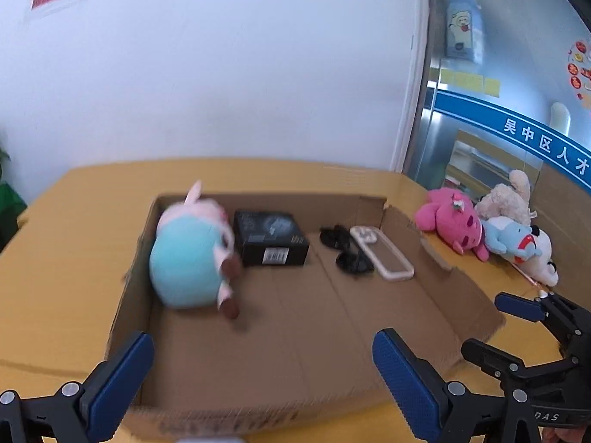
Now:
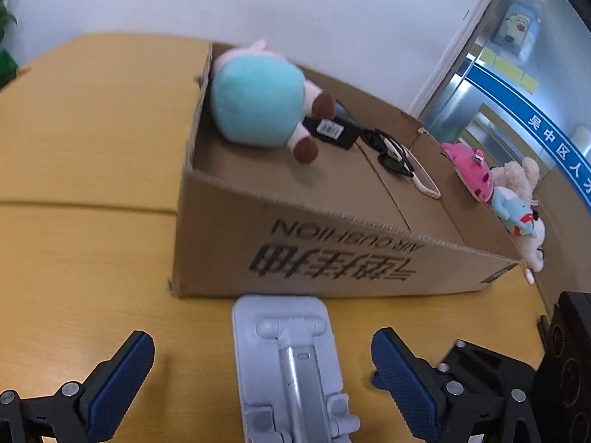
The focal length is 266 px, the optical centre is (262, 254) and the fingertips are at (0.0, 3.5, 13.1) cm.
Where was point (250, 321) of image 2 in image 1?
out of view
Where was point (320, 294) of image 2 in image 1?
[241, 435]
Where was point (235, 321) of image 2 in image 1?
out of view
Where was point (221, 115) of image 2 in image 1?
[158, 289]
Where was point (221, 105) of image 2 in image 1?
[156, 282]
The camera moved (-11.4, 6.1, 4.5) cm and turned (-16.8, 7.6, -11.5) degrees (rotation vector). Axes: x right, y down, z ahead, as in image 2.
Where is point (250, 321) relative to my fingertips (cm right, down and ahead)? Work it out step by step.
Same point in image 1: out of view, so can't triangulate
Depth by eye ≈ 15.0 cm
Right of the camera = (x - centre x) · depth / focal length = (250 - 262) · 15.0 / 266 = -0.7 cm
Down from the camera = (y - centre y) · depth / focal length = (321 - 254) · 15.0 / 266 = 3.8 cm
From the fingertips = (right, down, depth) - fingertips = (-0.7, 3.8, 15.0) - (0.0, 3.5, 13.1) = (-0.7, 0.3, 1.9) cm
If I closed now, would that point be between the fingertips? no
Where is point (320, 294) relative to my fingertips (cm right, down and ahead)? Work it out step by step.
Same point in image 1: (241, 435)
Lens distortion: too large to triangulate
Depth by eye ≈ 18.0 cm
Right of the camera ≈ 4.1 cm
Down from the camera ≈ 2.8 cm
From the fingertips = (right, down, depth) - fingertips = (4.1, 2.8, 18.0) - (0.0, 3.5, 13.1) = (4.1, -0.7, 4.9) cm
If I closed now, would that point be between the fingertips? no
